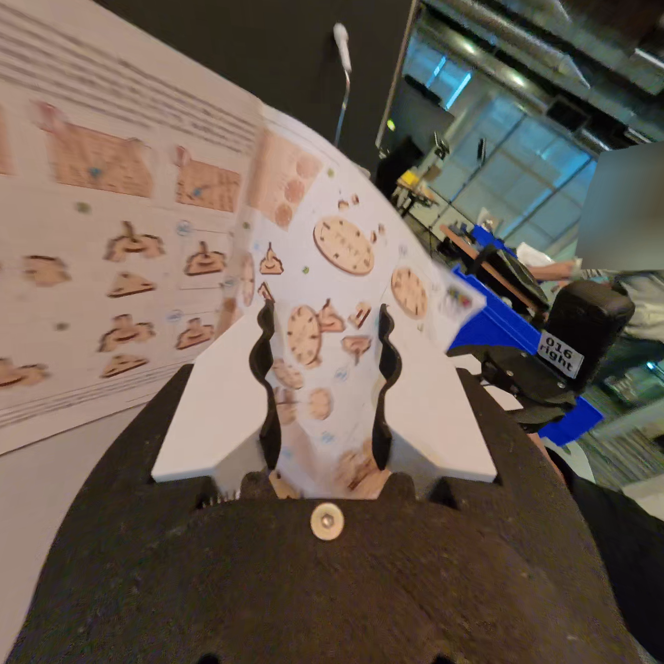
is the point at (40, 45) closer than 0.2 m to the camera yes
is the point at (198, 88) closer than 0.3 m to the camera yes
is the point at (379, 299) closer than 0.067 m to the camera no
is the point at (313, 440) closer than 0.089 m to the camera no
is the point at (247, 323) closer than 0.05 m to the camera no
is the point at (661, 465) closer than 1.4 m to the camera no
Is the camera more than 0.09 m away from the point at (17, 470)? yes
